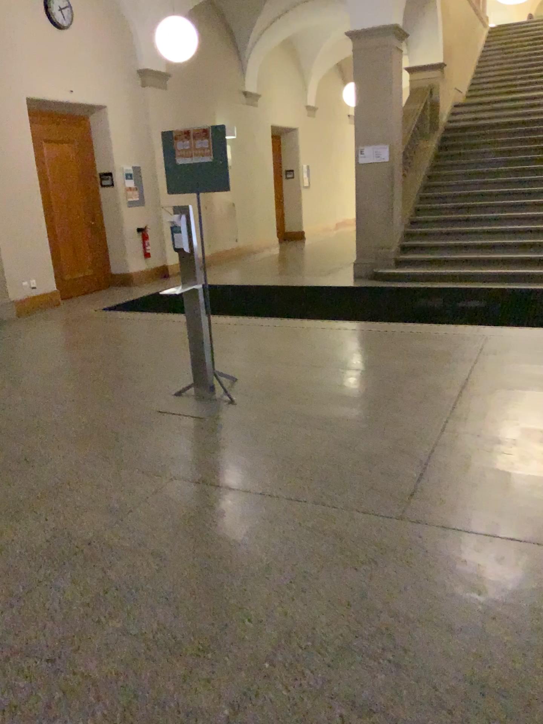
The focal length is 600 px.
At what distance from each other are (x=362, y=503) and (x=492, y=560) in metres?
0.64

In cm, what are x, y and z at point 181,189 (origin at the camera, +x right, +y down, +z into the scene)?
(-59, -109, 397)

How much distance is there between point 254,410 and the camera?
3.94 meters

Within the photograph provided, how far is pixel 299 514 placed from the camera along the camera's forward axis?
2695 mm

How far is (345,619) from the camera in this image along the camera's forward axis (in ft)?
6.66

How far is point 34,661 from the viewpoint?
1.94 meters

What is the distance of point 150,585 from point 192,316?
6.91 ft

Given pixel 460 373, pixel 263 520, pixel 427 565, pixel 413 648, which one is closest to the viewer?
pixel 413 648

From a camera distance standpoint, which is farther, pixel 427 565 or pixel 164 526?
pixel 164 526

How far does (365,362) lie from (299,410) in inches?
43.1

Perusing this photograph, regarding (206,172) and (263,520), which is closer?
(263,520)

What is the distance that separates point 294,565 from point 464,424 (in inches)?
64.6

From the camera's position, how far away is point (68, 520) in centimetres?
277

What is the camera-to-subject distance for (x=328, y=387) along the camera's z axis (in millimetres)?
4266

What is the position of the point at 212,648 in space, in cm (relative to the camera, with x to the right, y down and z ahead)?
(-19, 96, 195)

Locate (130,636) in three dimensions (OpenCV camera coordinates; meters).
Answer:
(-0.47, 0.95, 2.02)

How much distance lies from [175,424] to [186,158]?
1723 millimetres

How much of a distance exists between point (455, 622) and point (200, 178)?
3.00 meters

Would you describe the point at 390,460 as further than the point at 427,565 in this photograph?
Yes

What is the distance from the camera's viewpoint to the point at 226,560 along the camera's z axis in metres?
2.40

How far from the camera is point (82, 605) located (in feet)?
7.19

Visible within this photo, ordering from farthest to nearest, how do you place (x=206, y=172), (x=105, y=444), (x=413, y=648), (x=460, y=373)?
(x=460, y=373) → (x=206, y=172) → (x=105, y=444) → (x=413, y=648)

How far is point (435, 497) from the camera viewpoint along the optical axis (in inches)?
108
